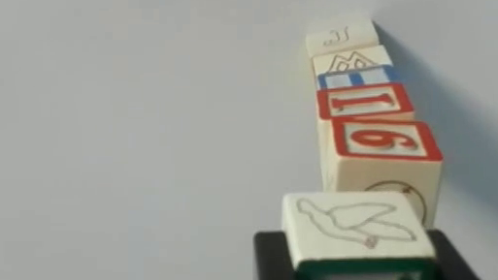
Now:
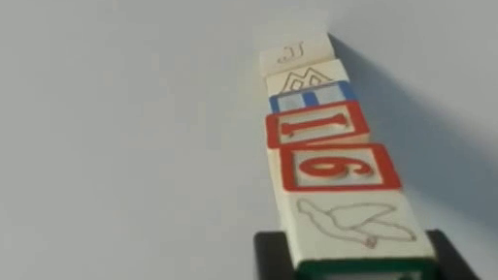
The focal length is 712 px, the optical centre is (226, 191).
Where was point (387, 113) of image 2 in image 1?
[425, 101]
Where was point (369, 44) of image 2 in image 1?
[410, 35]
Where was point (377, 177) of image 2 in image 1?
[421, 151]
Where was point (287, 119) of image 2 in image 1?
[336, 95]
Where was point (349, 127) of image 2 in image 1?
[395, 106]
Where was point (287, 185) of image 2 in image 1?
[340, 151]
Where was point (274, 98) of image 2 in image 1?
[321, 76]
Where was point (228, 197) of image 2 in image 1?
[264, 171]
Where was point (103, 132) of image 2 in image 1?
[153, 101]
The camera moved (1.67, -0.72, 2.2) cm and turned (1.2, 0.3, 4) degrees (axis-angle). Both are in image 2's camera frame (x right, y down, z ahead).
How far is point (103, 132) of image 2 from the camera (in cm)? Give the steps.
Same point in image 1: (153, 101)
Lens distortion: small
Without the rotation = (153, 101) rotated by (-1.2, -0.3, -4) degrees = (144, 121)
Disparity in x = 144 - 103 = 41 px
Pixels from centre = 144 - 226 = -82 px
Depth = (focal length * move right - pixels from centre * move ahead) / disparity = (712 * 1.67 - (-82) * 2.2) / 41 = (1189.04 - (-180.4)) / 41 = 1369.44 / 41 = 33.4 cm
